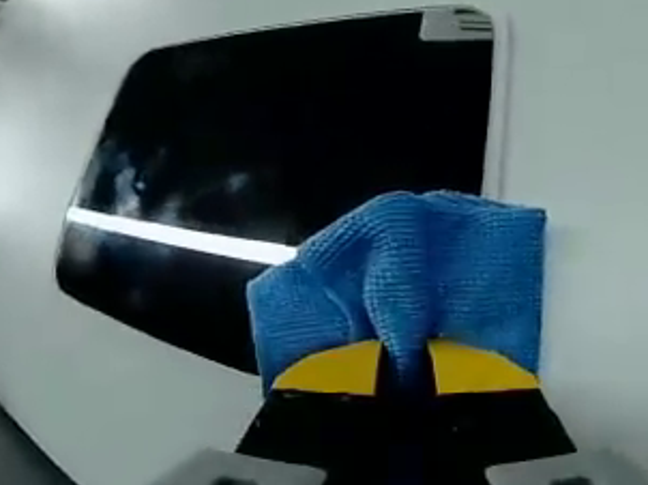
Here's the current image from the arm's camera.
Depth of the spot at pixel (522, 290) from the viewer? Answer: Roughly 4.5 inches.
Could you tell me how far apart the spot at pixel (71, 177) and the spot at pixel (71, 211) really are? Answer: Roughly 1.3 inches.
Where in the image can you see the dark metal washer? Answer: The camera can't see the dark metal washer from here.
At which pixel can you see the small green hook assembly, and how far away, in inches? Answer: I'd need a view that shows the small green hook assembly, and this one doesn't.
